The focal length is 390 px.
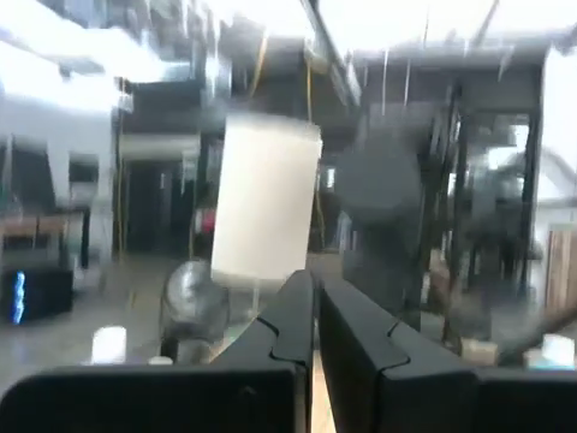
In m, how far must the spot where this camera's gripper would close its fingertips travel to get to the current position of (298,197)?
0.510

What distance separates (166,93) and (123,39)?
2.108ft

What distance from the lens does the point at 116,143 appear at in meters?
4.099

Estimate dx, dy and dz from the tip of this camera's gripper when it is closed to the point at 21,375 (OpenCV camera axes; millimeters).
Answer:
(-1723, 1000, 2348)

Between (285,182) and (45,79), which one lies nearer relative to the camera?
(285,182)

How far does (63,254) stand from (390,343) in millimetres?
4366

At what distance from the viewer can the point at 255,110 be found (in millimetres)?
4226

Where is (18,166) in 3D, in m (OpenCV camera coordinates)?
(-2.523, -0.466, 3.613)

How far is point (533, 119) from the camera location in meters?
3.731

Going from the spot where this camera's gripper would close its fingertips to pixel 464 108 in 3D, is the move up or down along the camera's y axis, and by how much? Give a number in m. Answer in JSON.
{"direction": "up", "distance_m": 1.086}

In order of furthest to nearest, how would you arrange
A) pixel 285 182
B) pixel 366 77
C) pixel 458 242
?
1. pixel 366 77
2. pixel 458 242
3. pixel 285 182

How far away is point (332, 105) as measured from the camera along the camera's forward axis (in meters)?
4.195

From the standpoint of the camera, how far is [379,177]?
0.946 ft

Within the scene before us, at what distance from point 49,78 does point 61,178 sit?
3.205 ft

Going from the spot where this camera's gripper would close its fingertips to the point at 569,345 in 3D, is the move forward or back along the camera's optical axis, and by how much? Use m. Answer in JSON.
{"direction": "forward", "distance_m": 0.285}

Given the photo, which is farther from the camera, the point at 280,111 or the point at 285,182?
the point at 280,111

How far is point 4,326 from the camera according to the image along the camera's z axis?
130.64 inches

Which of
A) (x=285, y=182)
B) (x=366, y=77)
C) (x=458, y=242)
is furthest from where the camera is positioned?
(x=366, y=77)

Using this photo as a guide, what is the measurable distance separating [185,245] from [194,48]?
2.102 metres

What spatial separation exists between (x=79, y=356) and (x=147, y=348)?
46.7cm

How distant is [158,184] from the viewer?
420.5 cm

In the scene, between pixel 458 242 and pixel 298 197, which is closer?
pixel 298 197

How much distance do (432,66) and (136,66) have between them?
2988 mm

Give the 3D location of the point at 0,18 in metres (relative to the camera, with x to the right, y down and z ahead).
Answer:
(-2.625, -1.803, 3.530)

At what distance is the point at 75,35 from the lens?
12.312ft

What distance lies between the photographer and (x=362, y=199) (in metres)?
0.288

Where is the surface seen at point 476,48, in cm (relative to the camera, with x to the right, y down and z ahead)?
(179.4, -160.0, 370.1)
